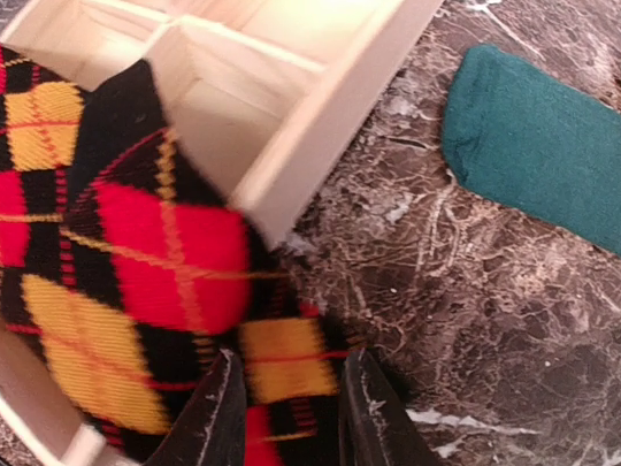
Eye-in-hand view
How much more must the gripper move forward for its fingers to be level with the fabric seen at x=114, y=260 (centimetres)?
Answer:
about 2.2 centimetres
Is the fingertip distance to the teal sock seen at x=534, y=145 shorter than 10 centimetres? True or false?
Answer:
false
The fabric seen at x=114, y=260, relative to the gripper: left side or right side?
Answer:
left
